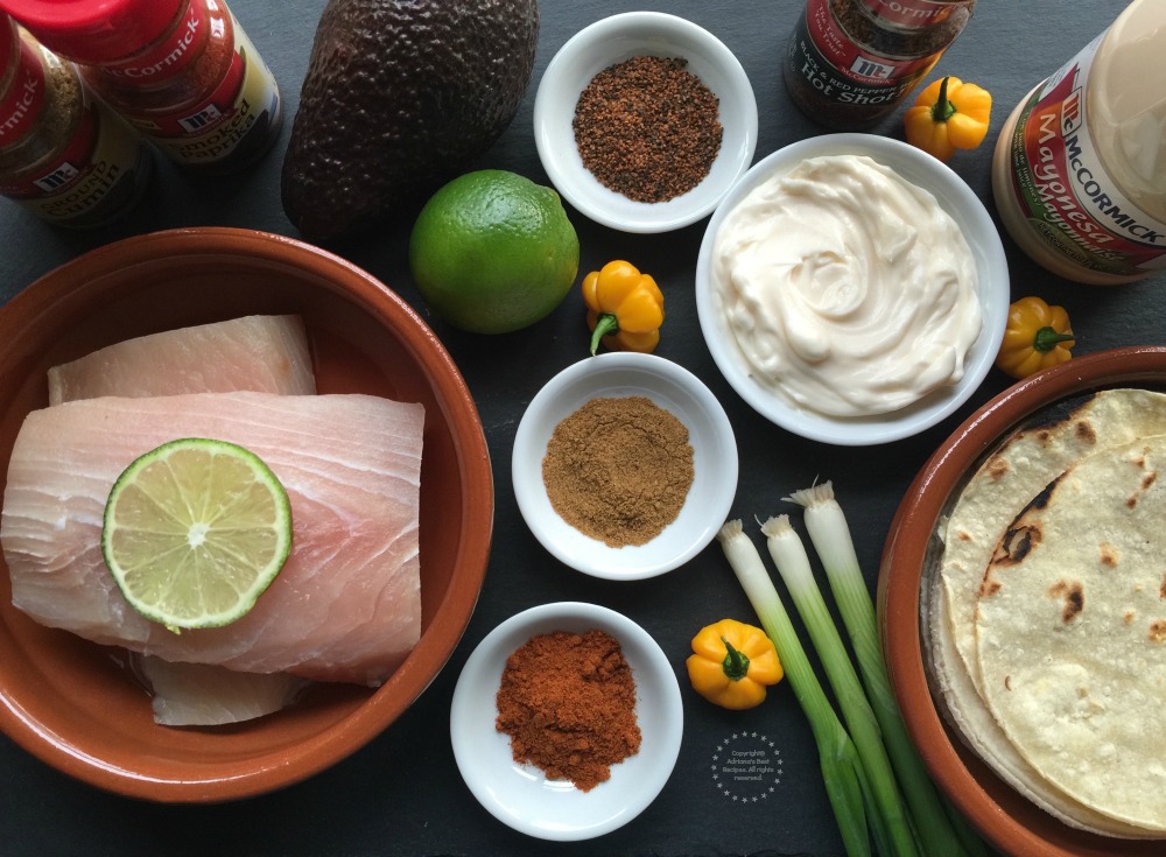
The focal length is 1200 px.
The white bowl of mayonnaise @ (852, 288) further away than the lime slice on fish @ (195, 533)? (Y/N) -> Y
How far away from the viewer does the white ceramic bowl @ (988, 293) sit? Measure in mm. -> about 436 millimetres
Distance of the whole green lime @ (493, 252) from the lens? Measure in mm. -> about 400 millimetres
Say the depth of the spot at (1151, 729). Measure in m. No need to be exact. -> about 0.39 metres
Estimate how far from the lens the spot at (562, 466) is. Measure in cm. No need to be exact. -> about 44 centimetres
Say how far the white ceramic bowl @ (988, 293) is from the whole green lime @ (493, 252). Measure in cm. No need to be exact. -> about 18 centimetres
